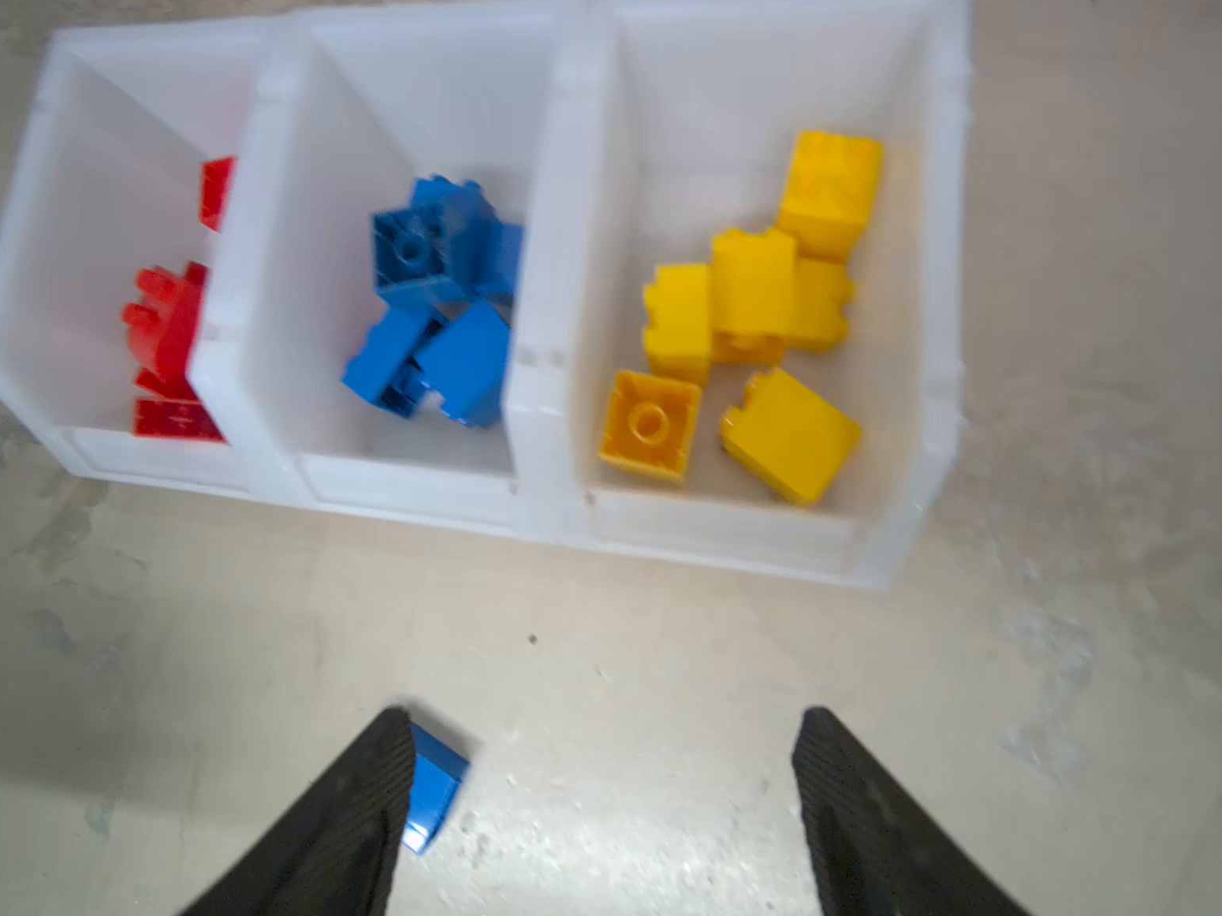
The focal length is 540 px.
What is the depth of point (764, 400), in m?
0.20
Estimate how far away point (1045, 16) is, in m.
0.24
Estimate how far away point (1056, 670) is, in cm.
19.9
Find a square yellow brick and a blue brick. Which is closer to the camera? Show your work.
Square yellow brick: at (789, 437), depth ≈ 19.5 cm
Blue brick: at (463, 362), depth ≈ 22.2 cm
Comparison: 19.5 < 22.2
Closer to the camera: square yellow brick
